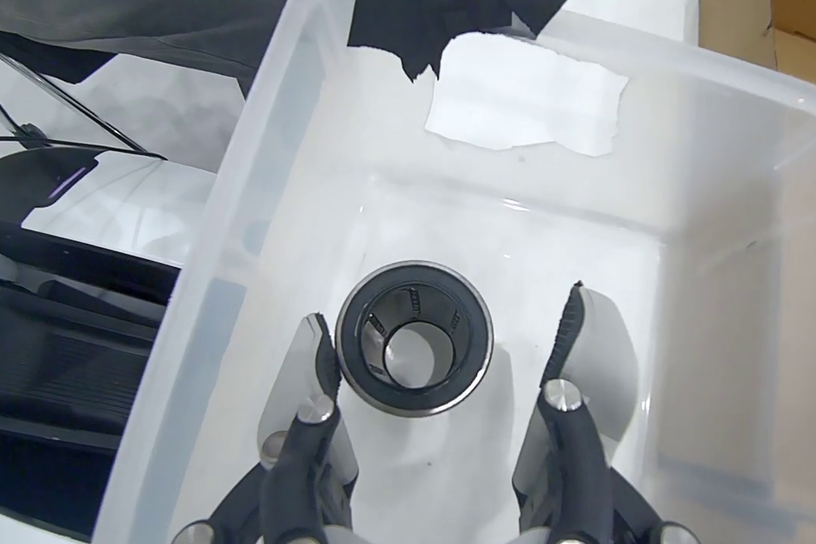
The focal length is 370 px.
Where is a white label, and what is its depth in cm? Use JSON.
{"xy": [524, 103], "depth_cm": 14.4}
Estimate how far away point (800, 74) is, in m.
0.236
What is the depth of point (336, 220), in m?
0.198
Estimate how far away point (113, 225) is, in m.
0.414
